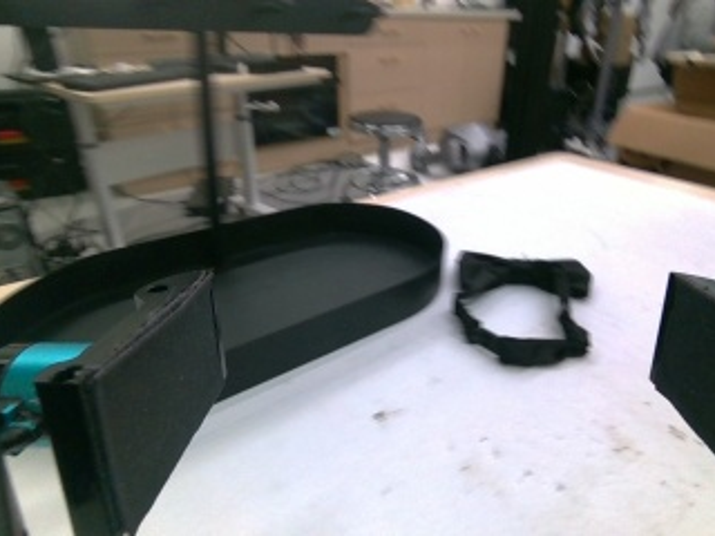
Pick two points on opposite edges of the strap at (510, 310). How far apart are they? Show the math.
Physical size ≈ 7.2 cm
Endpoints: (454, 306), (567, 314)
Size in the image = √((567 − 454)² + (314 − 306)²) = 113 px
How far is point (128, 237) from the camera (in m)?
1.96
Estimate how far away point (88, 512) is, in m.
0.06
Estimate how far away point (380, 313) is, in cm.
29.9
